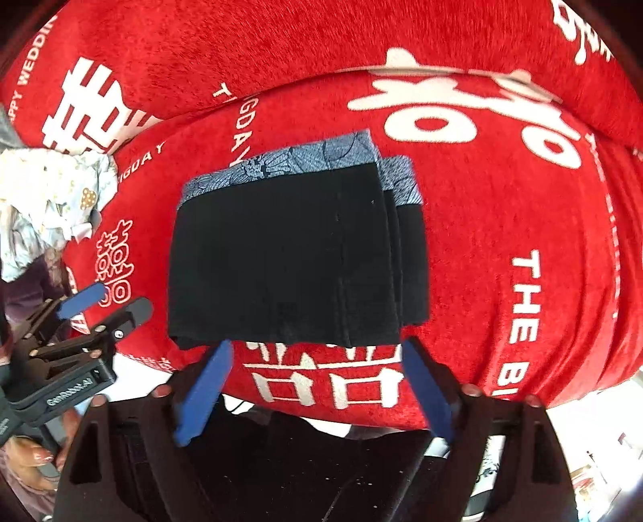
When you look at this photo, can you tell me which of the two, pixel [207, 141] or pixel [417, 100], is positioned farther away from the camera that took it? Return JSON.
=> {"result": "pixel [207, 141]"}
Taking depth into account, what's the distance between pixel [288, 337] and pixel [353, 420]? I need it in centimetres. Roughly is fine. Return JSON.
=> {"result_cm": 19}
Let me know the depth of pixel [110, 300]. I need it in centimetres. Roughly is fine. Return JSON.
=> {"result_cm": 41}
Tell me the distance between pixel [110, 300] and pixel [429, 326]. I need it in centimetres. Roughly is fine. Return JSON.
=> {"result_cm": 62}
Does the camera see pixel [288, 337] at a greater distance than pixel [353, 420]? Return JSON.
=> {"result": false}
Which one is more distant from the lens: pixel [429, 326] or pixel [390, 338]? Return JSON.
=> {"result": "pixel [429, 326]"}
Taking depth into account, what's the distance between pixel [207, 141] and pixel [390, 338]? I need it in centimetres. Roughly is fine. Return JSON.
=> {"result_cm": 41}
